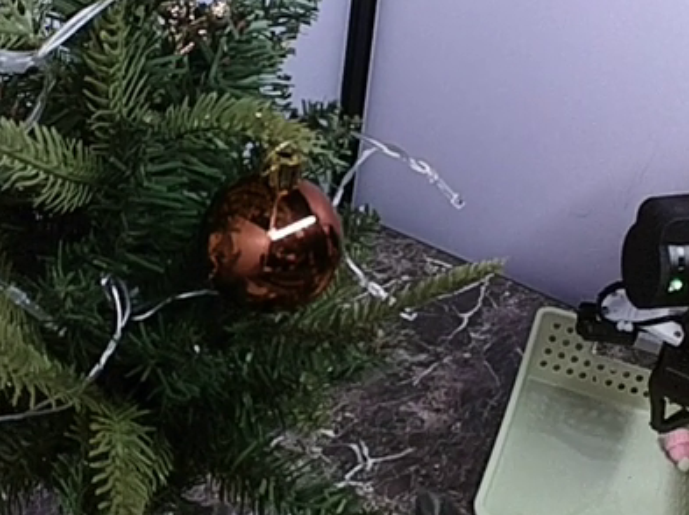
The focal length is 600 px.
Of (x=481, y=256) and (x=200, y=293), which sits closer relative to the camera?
(x=200, y=293)

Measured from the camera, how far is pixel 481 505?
367mm

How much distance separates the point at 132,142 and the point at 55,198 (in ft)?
0.101

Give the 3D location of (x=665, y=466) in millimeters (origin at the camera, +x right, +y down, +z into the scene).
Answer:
(309, 206, 503)

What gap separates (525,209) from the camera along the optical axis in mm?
844

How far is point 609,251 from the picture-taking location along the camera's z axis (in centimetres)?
77.8

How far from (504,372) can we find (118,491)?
0.523 meters

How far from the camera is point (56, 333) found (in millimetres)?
179

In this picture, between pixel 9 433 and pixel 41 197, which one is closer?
pixel 41 197

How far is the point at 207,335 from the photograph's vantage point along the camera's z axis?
8.02 inches

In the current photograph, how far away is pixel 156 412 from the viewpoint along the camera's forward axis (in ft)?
0.685

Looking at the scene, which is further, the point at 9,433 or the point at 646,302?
the point at 646,302

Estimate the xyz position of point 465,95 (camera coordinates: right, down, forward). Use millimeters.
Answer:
(179, -235, 848)

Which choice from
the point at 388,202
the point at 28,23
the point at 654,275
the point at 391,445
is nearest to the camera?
the point at 28,23

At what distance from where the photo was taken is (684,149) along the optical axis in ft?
2.192

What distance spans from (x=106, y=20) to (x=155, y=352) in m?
0.103

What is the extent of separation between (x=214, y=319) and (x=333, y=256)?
4.8cm

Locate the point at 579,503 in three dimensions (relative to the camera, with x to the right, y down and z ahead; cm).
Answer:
(20.3, 21.4, 46.5)

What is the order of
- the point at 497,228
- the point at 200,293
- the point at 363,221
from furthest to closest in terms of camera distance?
1. the point at 497,228
2. the point at 363,221
3. the point at 200,293

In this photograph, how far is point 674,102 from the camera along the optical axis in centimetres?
65.6

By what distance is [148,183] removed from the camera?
0.562 feet

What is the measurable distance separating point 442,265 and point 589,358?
28.4 cm

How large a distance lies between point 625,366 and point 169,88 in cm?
54.1
